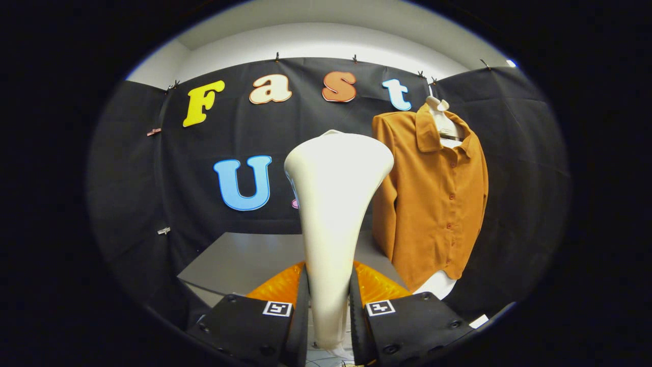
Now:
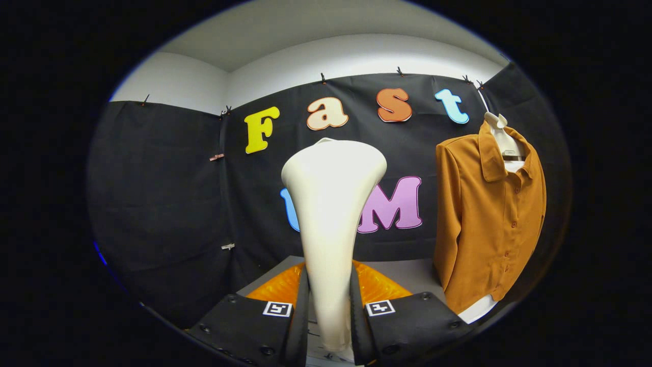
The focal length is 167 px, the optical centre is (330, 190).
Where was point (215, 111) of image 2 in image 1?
[163, 85]
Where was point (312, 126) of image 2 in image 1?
[254, 100]
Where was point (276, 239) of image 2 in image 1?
[211, 218]
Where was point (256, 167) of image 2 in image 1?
[193, 141]
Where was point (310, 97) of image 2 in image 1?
[259, 73]
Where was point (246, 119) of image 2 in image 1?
[190, 92]
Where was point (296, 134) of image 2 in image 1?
[236, 107]
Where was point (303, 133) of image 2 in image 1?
[243, 106]
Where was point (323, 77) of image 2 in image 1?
[277, 56]
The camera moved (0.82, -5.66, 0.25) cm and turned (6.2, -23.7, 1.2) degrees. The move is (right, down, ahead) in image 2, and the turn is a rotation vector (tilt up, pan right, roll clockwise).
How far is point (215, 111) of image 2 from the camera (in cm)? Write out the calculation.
Match in image 1: (163, 85)
Lens distortion: too large to triangulate
Depth: about 106.2 cm
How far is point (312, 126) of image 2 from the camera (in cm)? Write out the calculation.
Match in image 1: (254, 100)
Lens distortion: too large to triangulate
Depth: about 90.1 cm
